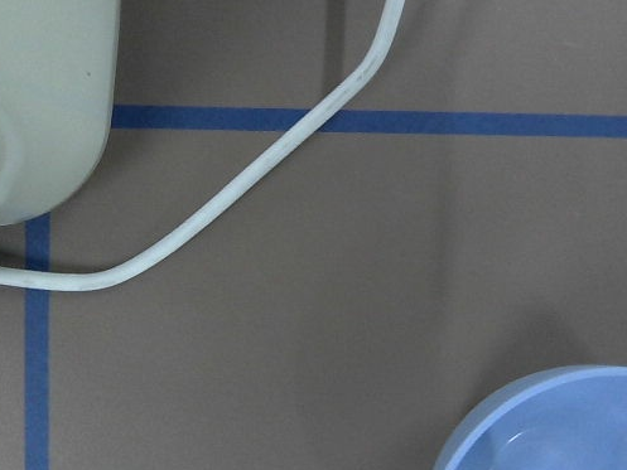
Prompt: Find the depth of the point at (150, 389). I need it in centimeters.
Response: About 25.6 cm.

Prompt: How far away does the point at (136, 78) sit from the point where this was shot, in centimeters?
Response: Approximately 25.1 cm.

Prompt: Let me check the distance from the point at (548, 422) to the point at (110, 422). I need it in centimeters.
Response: roughly 18.8 cm

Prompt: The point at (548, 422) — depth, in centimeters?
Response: About 24.7 cm.

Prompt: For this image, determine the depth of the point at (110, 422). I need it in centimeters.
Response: That's 25.6 cm.

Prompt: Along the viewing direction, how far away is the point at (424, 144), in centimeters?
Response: Close to 25.5 cm.

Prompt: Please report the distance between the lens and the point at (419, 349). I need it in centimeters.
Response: The camera is 25.7 cm from the point at (419, 349).

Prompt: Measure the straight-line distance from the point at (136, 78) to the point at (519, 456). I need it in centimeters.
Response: 23.0 cm or so.

